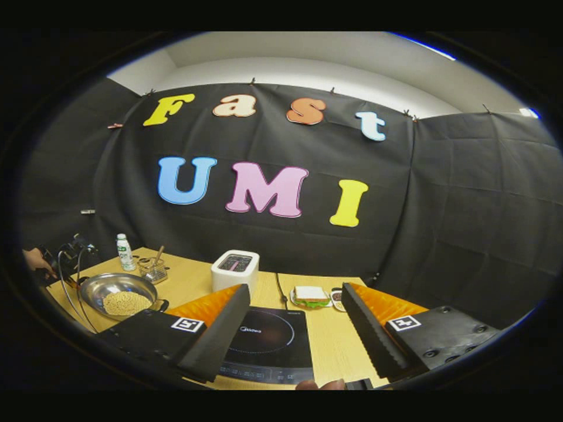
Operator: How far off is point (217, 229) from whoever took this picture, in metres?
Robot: 0.899 metres.
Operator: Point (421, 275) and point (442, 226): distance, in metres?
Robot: 0.332 metres.
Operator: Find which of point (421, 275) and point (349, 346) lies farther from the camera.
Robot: Point (421, 275).
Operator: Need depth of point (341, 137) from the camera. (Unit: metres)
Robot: 0.828 metres.
